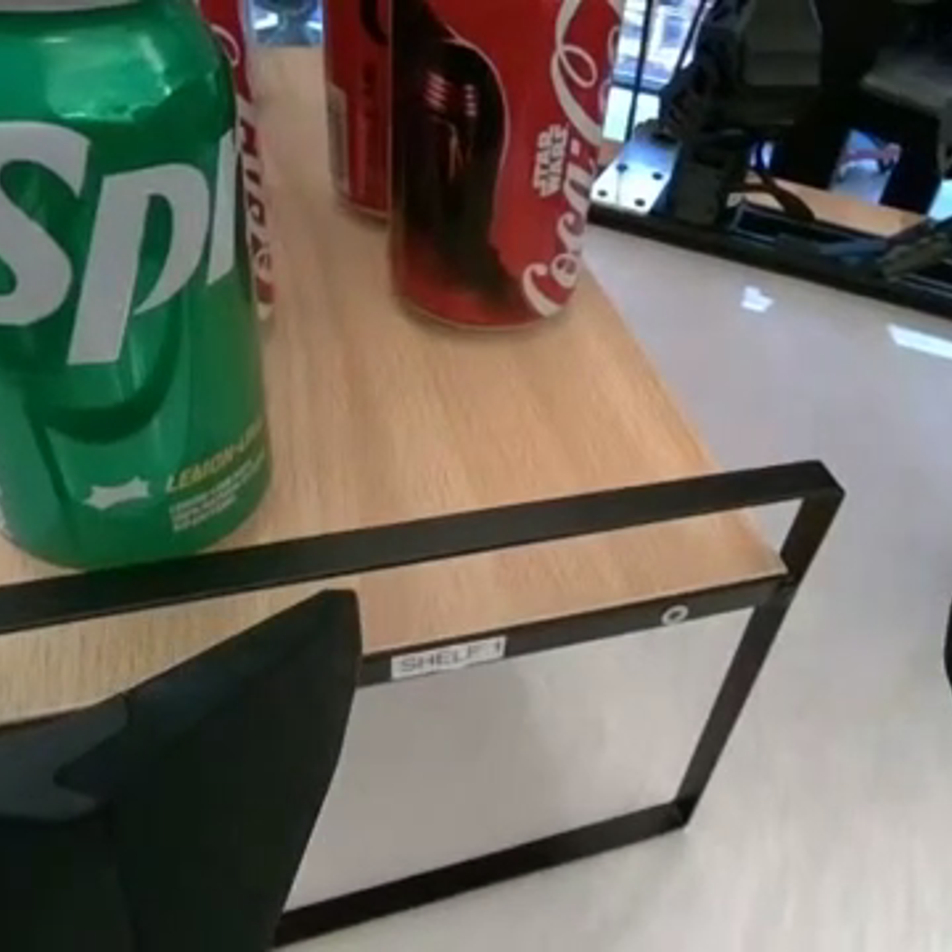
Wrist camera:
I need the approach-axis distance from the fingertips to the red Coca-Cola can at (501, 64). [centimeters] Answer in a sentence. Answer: Along the tool axis, the red Coca-Cola can at (501, 64) sits beyond the tool tip by 14.7 centimeters.
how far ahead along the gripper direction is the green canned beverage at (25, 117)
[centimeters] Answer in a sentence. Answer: Moving straight along its axis, the tool tip reaches the level of the green canned beverage at (25, 117) after 4.0 centimeters.
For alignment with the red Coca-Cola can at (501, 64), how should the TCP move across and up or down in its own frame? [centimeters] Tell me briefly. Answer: Shift 2.3 centimeters left and 8.2 centimeters up.
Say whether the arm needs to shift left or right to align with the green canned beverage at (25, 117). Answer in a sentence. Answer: With respect to the fingers, the green canned beverage at (25, 117) is located on the left.
